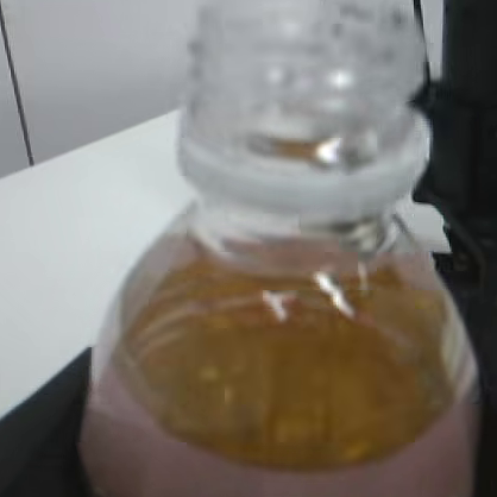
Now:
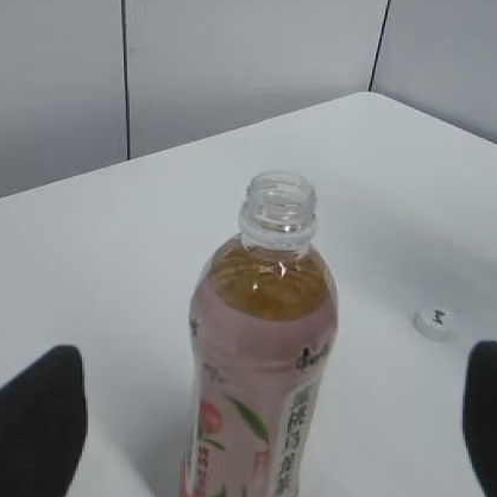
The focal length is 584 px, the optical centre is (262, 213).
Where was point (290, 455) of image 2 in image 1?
out of view
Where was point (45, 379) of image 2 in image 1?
on the gripper
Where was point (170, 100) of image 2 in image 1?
[69, 89]
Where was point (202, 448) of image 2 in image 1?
out of view
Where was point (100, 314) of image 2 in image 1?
out of view
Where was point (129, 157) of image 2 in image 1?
[25, 171]
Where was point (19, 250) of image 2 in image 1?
out of view
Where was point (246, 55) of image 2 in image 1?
[159, 24]
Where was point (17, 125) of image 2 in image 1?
out of view
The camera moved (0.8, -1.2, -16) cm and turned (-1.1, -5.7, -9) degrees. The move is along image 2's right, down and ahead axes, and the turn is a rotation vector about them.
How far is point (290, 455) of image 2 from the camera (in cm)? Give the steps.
In image 1: out of view, so can't triangulate
Depth by eye ≈ 27.9 cm
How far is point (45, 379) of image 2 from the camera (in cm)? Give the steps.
In image 1: it moves with the camera, so can't triangulate
Depth by eye ≈ 10.1 cm
